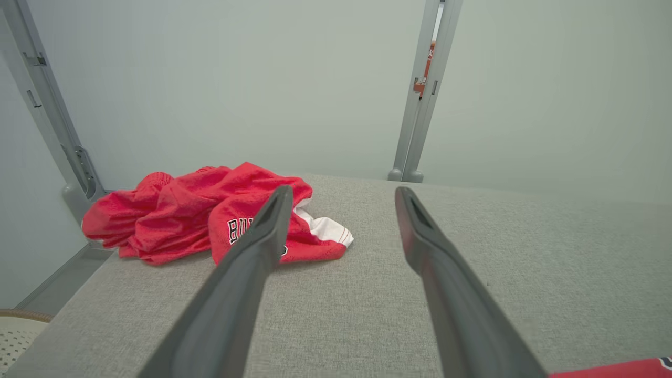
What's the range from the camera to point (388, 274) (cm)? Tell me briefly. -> Point (388, 274) has a depth from the camera of 28.0 centimetres.
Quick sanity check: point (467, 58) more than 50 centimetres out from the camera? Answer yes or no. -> Yes.
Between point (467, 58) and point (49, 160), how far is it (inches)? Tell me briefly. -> The distance of point (49, 160) from point (467, 58) is about 39.0 inches.
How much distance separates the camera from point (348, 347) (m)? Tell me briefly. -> Measured from the camera, point (348, 347) is 0.217 metres away.
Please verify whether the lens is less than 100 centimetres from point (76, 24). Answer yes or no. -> Yes.
